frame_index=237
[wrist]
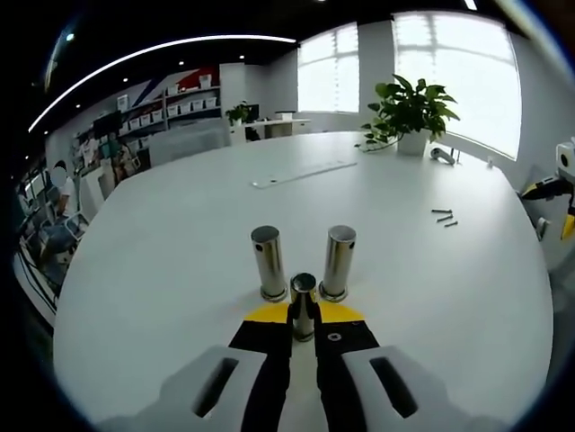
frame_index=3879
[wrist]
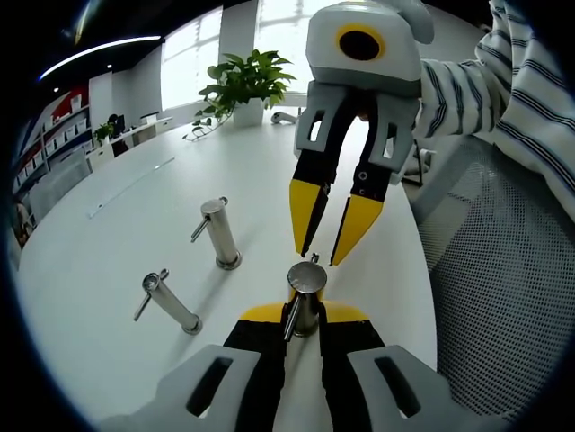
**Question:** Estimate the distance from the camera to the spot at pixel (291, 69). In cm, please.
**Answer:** 182.7 cm

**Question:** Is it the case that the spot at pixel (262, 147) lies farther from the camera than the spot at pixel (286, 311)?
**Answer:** Yes

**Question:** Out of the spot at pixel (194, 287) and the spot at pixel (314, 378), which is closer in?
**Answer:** The spot at pixel (314, 378)

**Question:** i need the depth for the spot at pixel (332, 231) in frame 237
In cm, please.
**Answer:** 12.7 cm

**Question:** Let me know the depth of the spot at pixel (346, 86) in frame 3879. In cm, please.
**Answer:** 11.0 cm

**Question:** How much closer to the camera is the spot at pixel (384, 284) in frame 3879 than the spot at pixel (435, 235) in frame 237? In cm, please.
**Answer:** 5.9 cm

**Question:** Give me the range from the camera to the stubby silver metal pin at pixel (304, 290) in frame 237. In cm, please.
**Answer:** 9.3 cm

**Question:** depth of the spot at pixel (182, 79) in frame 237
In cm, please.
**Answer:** 308.6 cm

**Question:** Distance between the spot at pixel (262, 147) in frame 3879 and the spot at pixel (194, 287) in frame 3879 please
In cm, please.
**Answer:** 41.4 cm

